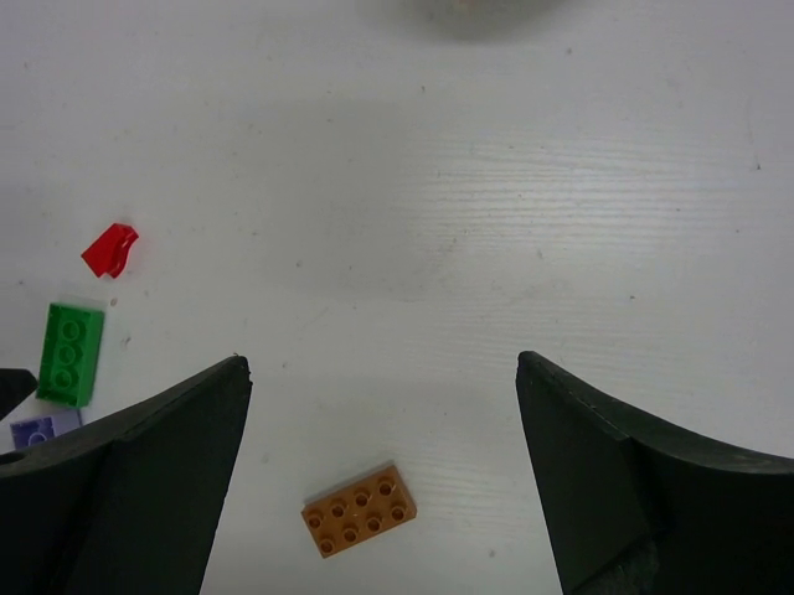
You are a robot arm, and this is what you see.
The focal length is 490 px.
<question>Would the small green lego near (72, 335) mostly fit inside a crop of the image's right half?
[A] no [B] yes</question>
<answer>[A]</answer>
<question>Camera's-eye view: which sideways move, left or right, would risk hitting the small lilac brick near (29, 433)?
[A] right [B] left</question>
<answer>[B]</answer>
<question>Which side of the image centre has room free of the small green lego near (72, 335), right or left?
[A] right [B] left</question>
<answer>[A]</answer>
